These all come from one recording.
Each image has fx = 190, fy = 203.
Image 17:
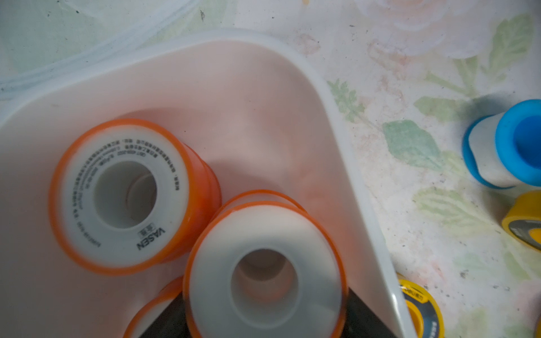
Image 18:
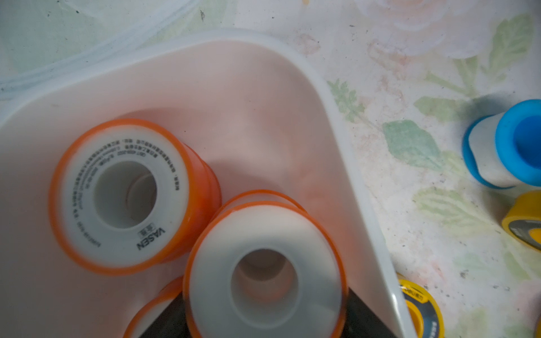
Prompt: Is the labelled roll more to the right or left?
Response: left

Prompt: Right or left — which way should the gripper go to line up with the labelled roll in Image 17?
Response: left

